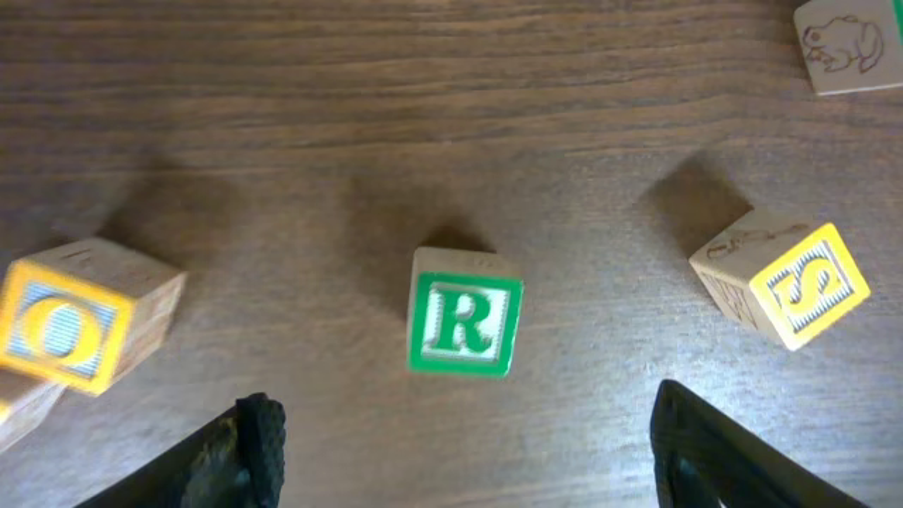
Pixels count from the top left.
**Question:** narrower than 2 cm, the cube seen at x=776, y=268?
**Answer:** no

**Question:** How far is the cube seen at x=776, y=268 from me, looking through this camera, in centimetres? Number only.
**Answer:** 13.8

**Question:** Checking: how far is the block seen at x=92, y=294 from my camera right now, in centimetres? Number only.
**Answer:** 12.1

